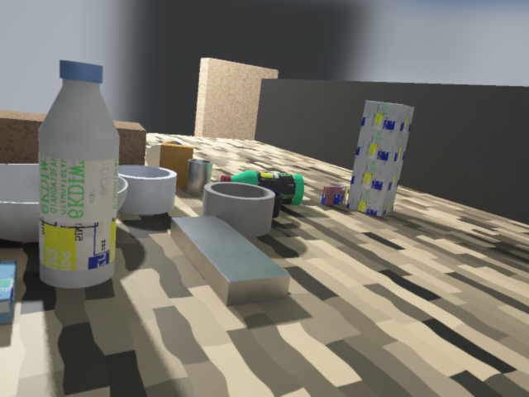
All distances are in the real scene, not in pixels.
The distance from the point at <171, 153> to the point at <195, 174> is 7.1 centimeters.
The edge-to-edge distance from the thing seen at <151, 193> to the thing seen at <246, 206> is 5.1 centimeters.
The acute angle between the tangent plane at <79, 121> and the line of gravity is 25°.
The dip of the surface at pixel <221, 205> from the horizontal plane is 90°.
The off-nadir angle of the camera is 76°.
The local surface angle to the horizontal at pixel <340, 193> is 90°.
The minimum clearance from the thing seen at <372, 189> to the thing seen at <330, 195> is 1.2 centimeters.
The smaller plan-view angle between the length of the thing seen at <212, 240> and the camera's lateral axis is 62°.
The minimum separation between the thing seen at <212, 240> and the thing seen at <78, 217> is 7.2 centimeters.
